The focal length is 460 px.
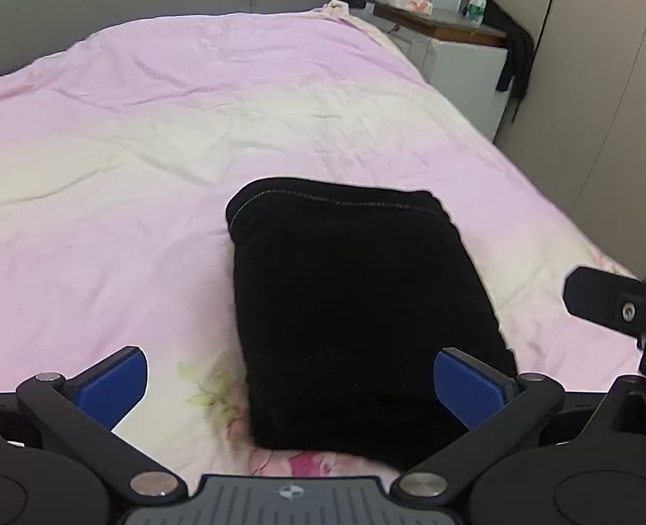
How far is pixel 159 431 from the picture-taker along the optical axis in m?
0.325

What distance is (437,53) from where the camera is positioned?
1454 millimetres

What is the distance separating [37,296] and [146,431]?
0.193 meters

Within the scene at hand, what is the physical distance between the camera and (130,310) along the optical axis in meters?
0.408

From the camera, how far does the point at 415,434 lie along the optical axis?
34.3cm

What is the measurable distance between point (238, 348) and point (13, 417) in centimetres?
32.1

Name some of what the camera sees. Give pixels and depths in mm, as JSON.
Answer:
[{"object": "black pants", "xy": [361, 311], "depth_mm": 367}, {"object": "pink bed cover", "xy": [42, 201], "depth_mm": 499}]

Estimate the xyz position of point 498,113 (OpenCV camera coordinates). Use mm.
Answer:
(783, -648, 1857)

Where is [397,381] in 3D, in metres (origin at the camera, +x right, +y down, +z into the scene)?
(0.056, 0.088, 0.332)

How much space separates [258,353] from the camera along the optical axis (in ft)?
1.130

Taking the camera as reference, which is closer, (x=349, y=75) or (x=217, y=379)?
(x=217, y=379)

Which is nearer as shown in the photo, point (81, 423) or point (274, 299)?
point (81, 423)

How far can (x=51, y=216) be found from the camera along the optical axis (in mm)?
483

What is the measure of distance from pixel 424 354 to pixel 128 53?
790 millimetres

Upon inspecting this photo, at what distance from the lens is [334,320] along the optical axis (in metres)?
0.360

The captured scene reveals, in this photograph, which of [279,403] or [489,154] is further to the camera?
[489,154]

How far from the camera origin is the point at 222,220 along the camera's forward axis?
0.531 metres

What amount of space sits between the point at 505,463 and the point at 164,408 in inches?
12.87
